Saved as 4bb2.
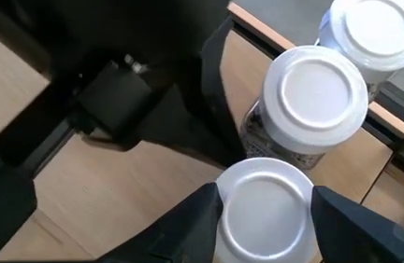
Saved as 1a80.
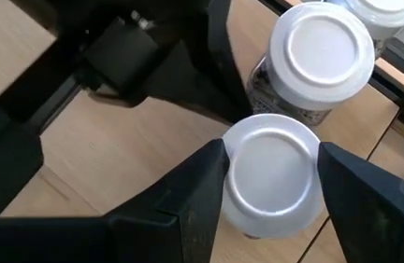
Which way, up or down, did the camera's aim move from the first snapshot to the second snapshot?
down
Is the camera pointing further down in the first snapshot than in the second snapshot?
no
